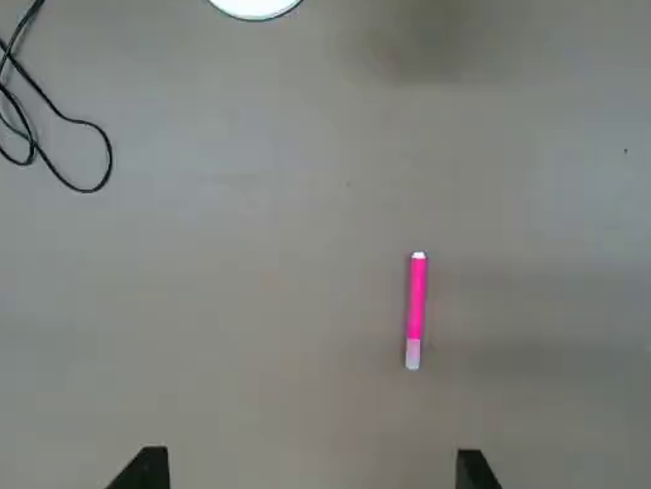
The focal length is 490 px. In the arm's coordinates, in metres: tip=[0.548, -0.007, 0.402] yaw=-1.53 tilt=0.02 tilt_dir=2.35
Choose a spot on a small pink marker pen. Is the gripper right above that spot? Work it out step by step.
Small pink marker pen: at (419, 258)
Where the gripper would land: (345, 292)
Offset right in the image ≈ 0.081 m
Offset up in the image ≈ 0.040 m
Image right, in the arm's axes = (cos(yaw), sin(yaw)) = (cos(-1.53), sin(-1.53)) = (0.041, -0.999)
Image up, in the arm's axes = (-sin(yaw), cos(yaw)) = (0.999, 0.041)
Move = offset right × image right + offset up × image up = 0.081 × (0.041, -0.999) + 0.040 × (0.999, 0.041) = (0.043, -0.079) m
Goal = tip + move = (0.548, -0.007) + (0.043, -0.079) = (0.591, -0.086) m
Length of the move = √(0.043² + (-0.079)²) = 0.090 m
Lined up (within 0.02 m)? 0.090 ≥ 0.02, so no
